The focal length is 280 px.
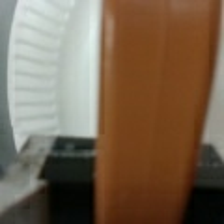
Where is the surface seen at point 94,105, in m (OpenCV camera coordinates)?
(-0.015, -0.009, 0.161)

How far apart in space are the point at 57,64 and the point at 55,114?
0.03 m

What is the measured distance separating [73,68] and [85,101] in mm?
20

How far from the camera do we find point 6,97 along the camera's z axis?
0.20 meters

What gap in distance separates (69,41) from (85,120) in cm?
4.5

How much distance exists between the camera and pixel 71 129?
16.7cm

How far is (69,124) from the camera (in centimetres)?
16.7

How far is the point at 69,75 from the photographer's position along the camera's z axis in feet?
0.53

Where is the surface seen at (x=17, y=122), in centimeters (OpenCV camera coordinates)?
(-6.2, 0.1, 17.1)

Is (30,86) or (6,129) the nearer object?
(30,86)

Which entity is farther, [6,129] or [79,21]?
[6,129]

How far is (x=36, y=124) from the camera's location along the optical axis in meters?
0.17

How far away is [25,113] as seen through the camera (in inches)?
6.66

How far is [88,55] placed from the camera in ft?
0.52

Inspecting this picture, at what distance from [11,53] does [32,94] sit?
0.084 ft

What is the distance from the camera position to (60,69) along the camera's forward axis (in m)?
0.16

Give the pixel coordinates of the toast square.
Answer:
[152, 113]
